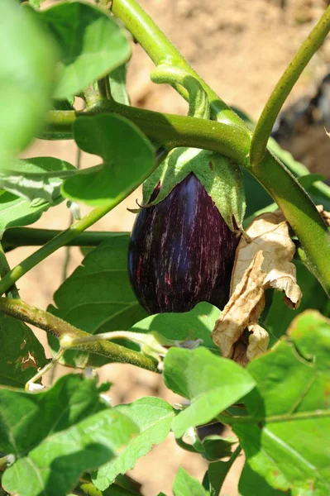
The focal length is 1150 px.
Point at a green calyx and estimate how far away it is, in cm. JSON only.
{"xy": [198, 159], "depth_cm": 82.0}
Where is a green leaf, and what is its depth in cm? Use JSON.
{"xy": [98, 298], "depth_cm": 99.9}
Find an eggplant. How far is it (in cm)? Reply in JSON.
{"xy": [181, 251], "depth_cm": 82.9}
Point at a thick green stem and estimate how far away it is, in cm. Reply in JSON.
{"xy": [167, 129], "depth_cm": 70.9}
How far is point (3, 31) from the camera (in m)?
0.49
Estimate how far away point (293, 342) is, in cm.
64.9
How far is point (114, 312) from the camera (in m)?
1.01
